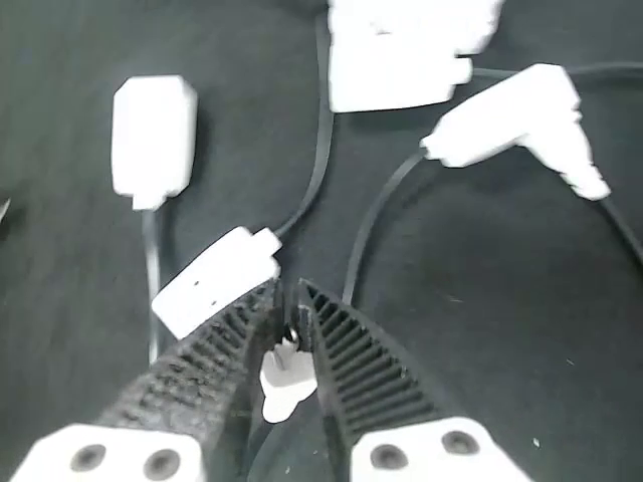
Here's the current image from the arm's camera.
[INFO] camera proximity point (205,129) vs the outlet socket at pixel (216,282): the outlet socket at pixel (216,282)
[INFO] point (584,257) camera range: 0.20 m
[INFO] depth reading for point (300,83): 0.22 m
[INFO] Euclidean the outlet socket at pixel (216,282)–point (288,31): 0.13 m
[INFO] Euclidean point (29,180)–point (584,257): 0.27 m
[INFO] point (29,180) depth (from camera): 0.24 m
